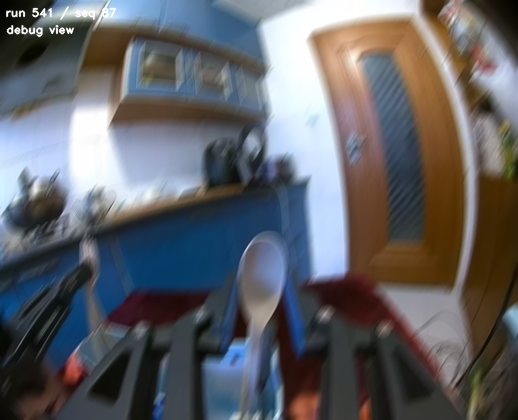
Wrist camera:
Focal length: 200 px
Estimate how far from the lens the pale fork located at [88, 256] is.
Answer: About 15.1 centimeters
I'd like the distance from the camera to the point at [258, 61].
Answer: About 125.3 centimeters
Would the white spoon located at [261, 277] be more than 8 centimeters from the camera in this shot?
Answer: Yes
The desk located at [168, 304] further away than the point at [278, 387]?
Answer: Yes
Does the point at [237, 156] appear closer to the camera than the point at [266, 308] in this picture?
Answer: No
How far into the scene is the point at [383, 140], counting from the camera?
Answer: About 101.8 centimeters
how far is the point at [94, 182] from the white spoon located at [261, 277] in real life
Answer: About 110.2 centimeters
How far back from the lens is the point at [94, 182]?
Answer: About 78.9 centimeters
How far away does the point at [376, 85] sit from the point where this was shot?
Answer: About 94.3 centimeters
